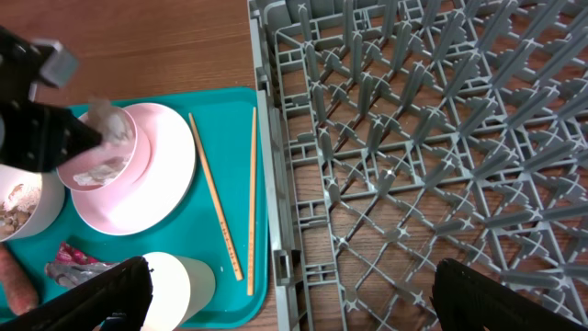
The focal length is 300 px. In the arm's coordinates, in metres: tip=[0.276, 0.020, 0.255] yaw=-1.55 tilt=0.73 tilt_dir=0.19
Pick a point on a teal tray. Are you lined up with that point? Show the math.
Teal tray: at (221, 107)
Going straight down, the gripper lands at: (327, 259)
Gap right in the image ≈ -0.146 m
Gap up in the image ≈ 0.207 m
Image right, in the arm's axes = (cos(yaw), sin(yaw)) = (cos(-1.55), sin(-1.55)) = (0.021, -1.000)
Image up, in the arm's axes = (-sin(yaw), cos(yaw)) = (1.000, 0.021)
Move = gap right × image right + gap up × image up = -0.146 × (0.021, -1.000) + 0.207 × (1.000, 0.021) = (0.204, 0.150) m
New position = tip + move = (0.276, 0.020) + (0.204, 0.150) = (0.480, 0.170) m
Distance to move = √(0.204² + 0.150²) = 0.253 m
Lined up (within 0.02 m)? 0.253 ≥ 0.02, so no
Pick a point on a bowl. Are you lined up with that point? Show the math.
Bowl: at (135, 150)
Going straight down, the gripper lands at: (327, 259)
Gap right in the image ≈ -0.236 m
Gap up in the image ≈ 0.130 m
Image right, in the arm's axes = (cos(yaw), sin(yaw)) = (cos(-1.55), sin(-1.55)) = (0.021, -1.000)
Image up, in the arm's axes = (-sin(yaw), cos(yaw)) = (1.000, 0.021)
Move = gap right × image right + gap up × image up = -0.236 × (0.021, -1.000) + 0.130 × (1.000, 0.021) = (0.125, 0.239) m
New position = tip + move = (0.276, 0.020) + (0.125, 0.239) = (0.401, 0.259) m
Distance to move = √(0.125² + 0.239²) = 0.270 m
Lined up (within 0.02 m)? 0.270 ≥ 0.02, so no
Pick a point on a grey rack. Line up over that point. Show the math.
Grey rack: at (425, 127)
Going straight down, the gripper lands at: (327, 259)
Gap right in the image ≈ 0.105 m
Gap up in the image ≈ 0.128 m
Image right, in the arm's axes = (cos(yaw), sin(yaw)) = (cos(-1.55), sin(-1.55)) = (0.021, -1.000)
Image up, in the arm's axes = (-sin(yaw), cos(yaw)) = (1.000, 0.021)
Move = gap right × image right + gap up × image up = 0.105 × (0.021, -1.000) + 0.128 × (1.000, 0.021) = (0.130, -0.102) m
New position = tip + move = (0.276, 0.020) + (0.130, -0.102) = (0.406, -0.082) m
Distance to move = √(0.130² + (-0.102)²) = 0.165 m
Lined up before the move (within 0.02 m)? 0.165 ≥ 0.02, so no
